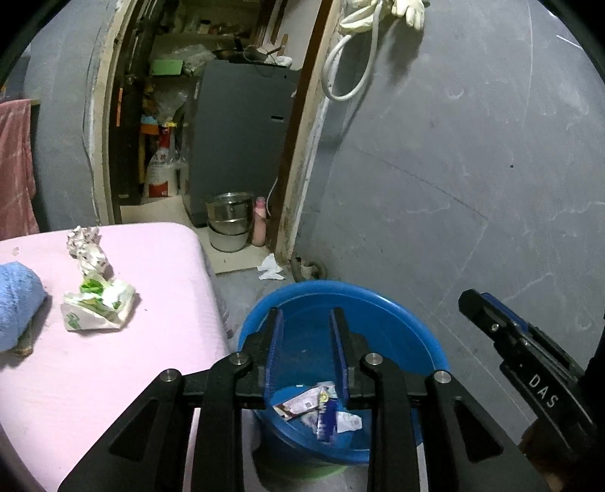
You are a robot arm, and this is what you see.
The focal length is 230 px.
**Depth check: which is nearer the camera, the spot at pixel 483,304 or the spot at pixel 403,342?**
the spot at pixel 483,304

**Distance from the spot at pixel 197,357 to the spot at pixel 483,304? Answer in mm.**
195 millimetres

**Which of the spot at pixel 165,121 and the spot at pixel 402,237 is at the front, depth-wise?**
the spot at pixel 402,237

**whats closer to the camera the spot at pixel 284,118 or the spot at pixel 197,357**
the spot at pixel 197,357

